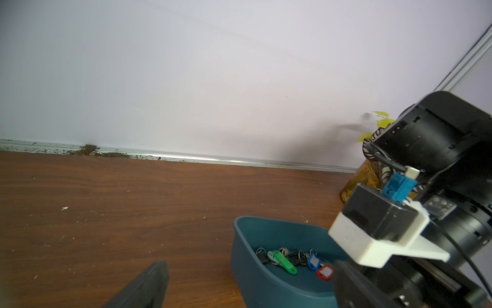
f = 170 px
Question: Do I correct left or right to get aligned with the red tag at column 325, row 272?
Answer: Confirmed: right.

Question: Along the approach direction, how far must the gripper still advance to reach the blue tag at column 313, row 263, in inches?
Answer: 5.7 inches forward.

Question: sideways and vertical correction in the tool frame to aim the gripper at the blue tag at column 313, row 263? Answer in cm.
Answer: The gripper should go 12.4 centimeters to the right and 20.3 centimeters down.

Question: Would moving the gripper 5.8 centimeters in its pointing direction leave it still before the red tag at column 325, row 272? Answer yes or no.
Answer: Yes

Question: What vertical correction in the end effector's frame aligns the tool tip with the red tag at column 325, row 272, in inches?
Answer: The up/down offset of the red tag at column 325, row 272 from the tool axis, in the gripper's own frame, is 8.1 inches down.

